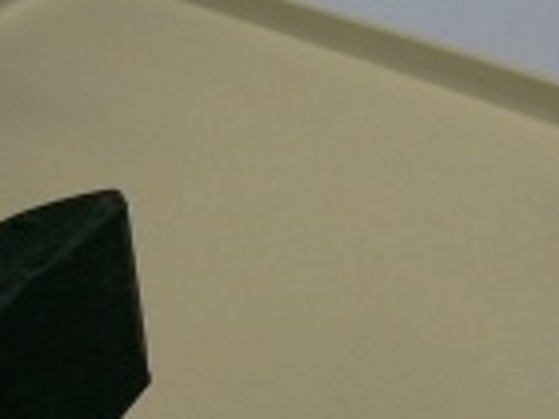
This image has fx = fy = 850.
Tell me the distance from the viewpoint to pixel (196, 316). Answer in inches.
9.9 inches.
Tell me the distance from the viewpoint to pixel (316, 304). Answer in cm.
24.2 centimetres.
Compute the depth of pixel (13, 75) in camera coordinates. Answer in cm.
37.5 centimetres.
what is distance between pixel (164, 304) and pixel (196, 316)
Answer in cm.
1.2 centimetres.
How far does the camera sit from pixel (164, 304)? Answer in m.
0.258 metres.
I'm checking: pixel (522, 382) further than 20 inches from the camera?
No.
